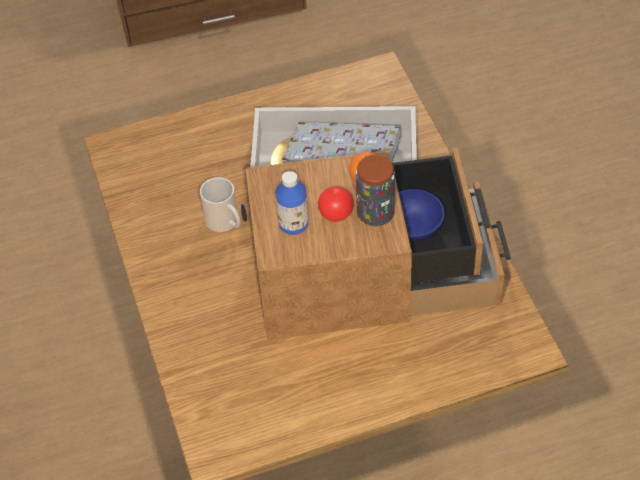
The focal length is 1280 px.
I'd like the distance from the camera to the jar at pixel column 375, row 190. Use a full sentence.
In camera coordinates, the jar at pixel column 375, row 190 has a depth of 8.2 feet.
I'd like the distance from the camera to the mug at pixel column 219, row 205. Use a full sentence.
In camera coordinates, the mug at pixel column 219, row 205 has a depth of 9.3 feet.
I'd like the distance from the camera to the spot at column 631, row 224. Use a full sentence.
In camera coordinates, the spot at column 631, row 224 has a depth of 12.6 feet.
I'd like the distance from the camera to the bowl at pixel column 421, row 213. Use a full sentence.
In camera coordinates, the bowl at pixel column 421, row 213 has a depth of 9.0 feet.
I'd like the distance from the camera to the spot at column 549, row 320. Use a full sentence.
In camera coordinates, the spot at column 549, row 320 has a depth of 12.0 feet.
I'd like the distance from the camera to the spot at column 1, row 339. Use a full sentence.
In camera coordinates, the spot at column 1, row 339 has a depth of 12.1 feet.
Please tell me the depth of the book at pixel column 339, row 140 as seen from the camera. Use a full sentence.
Seen from the camera, the book at pixel column 339, row 140 lies at a depth of 9.7 feet.
